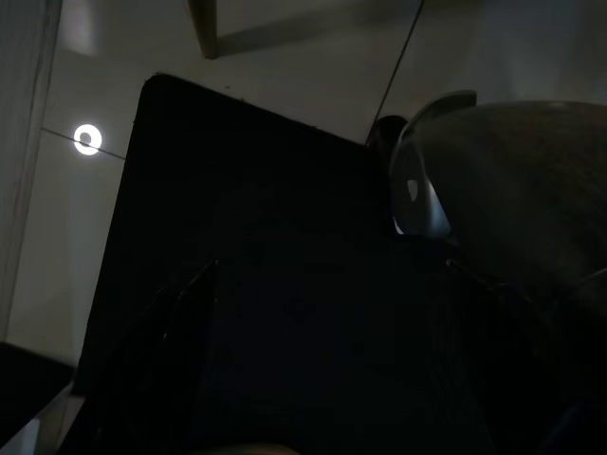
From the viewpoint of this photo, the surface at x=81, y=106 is 580 mm away.
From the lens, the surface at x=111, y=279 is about 630 mm away.
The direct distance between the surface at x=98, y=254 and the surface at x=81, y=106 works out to 236 mm.
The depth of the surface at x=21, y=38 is 560 mm.
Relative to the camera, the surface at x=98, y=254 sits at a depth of 630 mm.
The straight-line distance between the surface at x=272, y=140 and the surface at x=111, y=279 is 353 mm.
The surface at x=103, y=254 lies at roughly 627 mm from the camera.
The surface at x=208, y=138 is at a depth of 571 mm.
